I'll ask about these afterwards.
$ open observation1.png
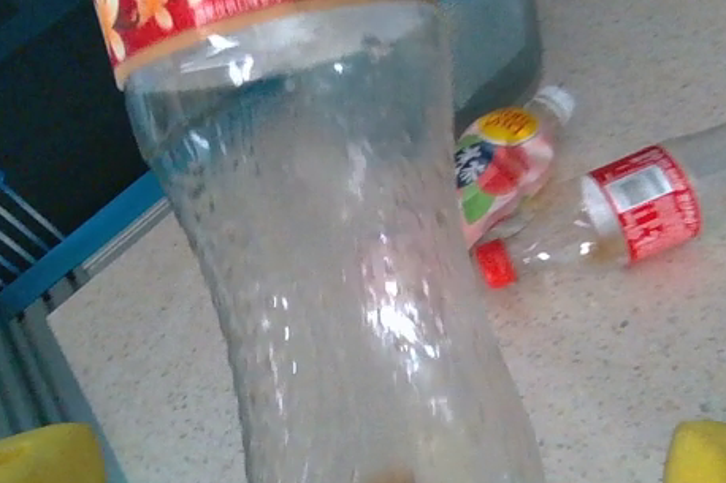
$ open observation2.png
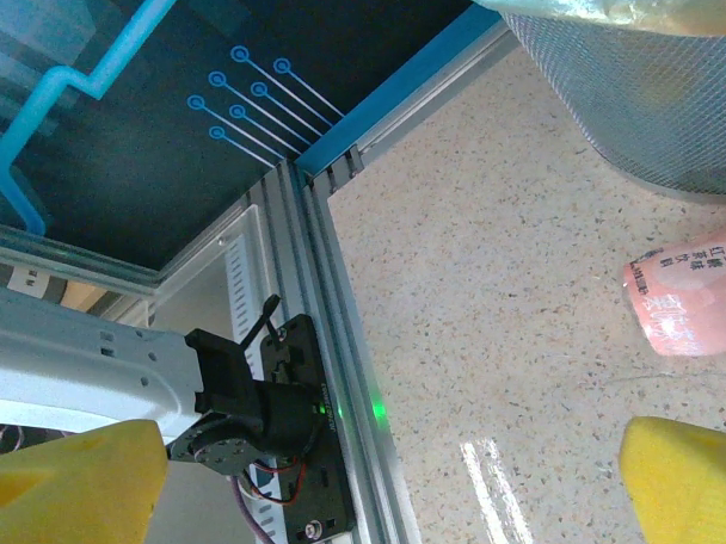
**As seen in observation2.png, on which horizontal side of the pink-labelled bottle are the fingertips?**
left

